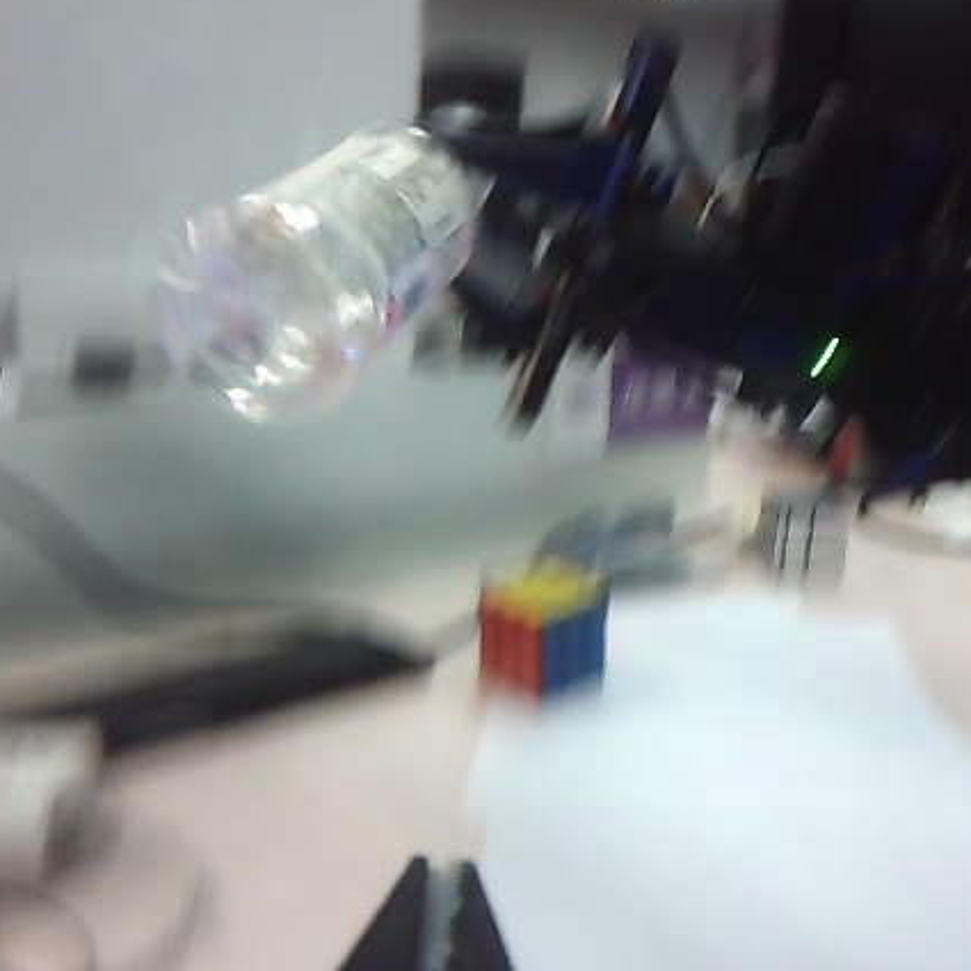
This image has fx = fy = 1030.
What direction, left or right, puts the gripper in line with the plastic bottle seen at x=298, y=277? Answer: left
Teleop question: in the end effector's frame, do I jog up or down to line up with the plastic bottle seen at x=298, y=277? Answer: down
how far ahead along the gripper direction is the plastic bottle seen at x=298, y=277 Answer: 23.9 centimeters
